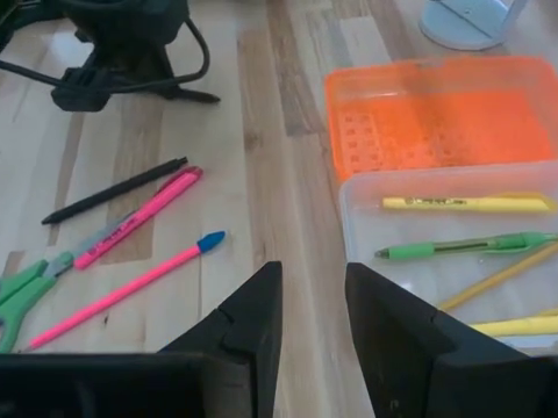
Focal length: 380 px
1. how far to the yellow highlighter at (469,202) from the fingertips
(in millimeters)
249 millimeters
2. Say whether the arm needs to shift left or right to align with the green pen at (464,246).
Right
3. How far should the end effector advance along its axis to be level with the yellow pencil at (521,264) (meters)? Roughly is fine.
0.16 meters
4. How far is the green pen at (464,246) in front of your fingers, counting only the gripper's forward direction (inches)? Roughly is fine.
7 inches
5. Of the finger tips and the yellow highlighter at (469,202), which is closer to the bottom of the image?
The finger tips
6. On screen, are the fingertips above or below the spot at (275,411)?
Above
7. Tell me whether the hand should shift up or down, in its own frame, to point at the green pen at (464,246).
Down
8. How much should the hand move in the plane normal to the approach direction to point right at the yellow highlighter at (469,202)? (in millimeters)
144 millimeters right and 46 millimeters down
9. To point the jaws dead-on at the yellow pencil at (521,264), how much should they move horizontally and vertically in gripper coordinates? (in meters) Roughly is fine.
0.17 meters right and 0.08 meters down
